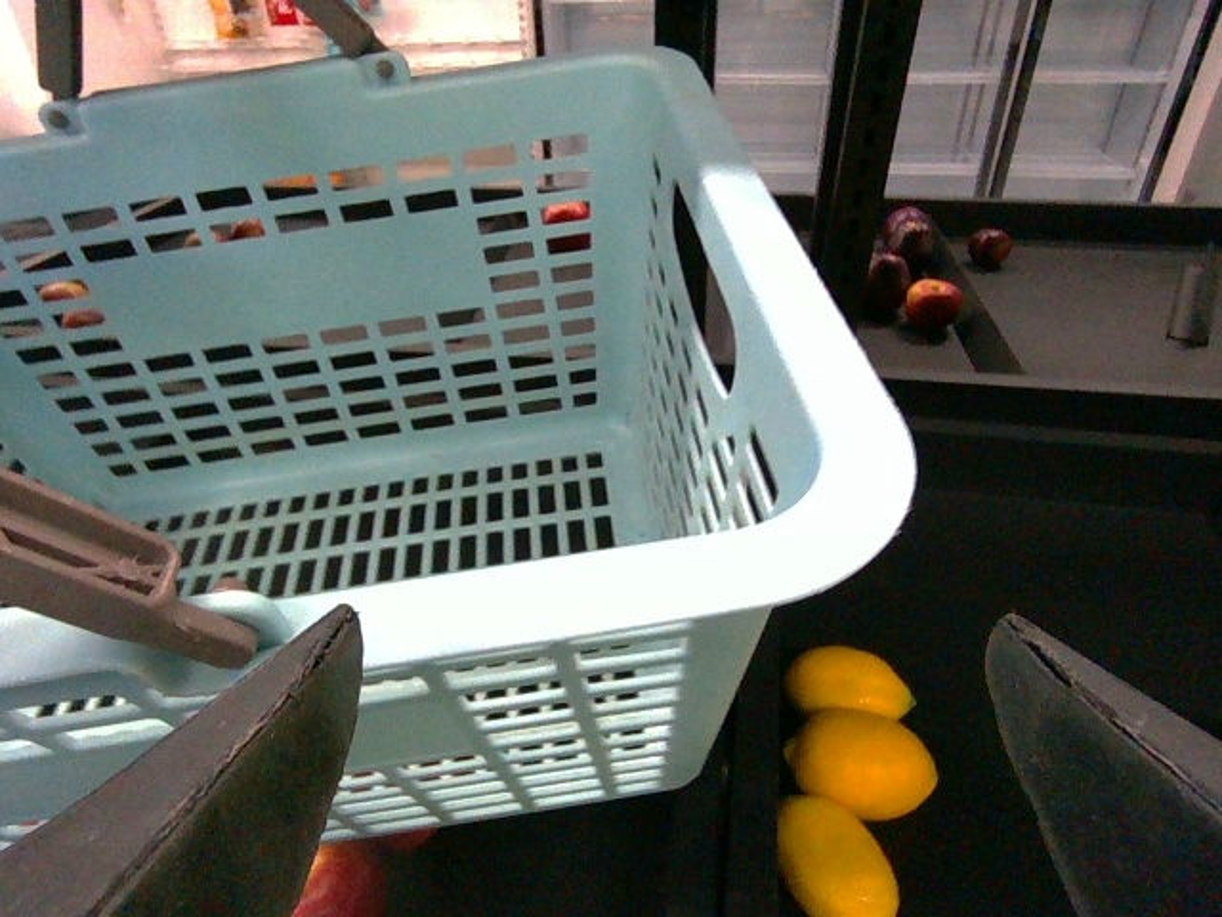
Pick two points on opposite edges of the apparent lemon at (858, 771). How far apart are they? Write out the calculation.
Real span ≈ 6.4 cm
Opposite edges: (844, 803), (884, 717)
Span in pixels = √((884 - 844)² + (803 - 717)²) = 95 px
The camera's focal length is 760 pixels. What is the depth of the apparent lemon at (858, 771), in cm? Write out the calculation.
Distance from the camera = focal length × real span / span in pixels = 760 × 6.4 / 95 = 51.2 cm
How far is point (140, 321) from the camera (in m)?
0.358
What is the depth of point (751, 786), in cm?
45.4
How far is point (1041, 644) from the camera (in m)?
0.091
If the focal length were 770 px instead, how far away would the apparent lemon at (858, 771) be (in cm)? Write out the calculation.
Distance from the camera = focal length × real span / span in pixels = 770 × 6.4 / 95 = 51.9 cm
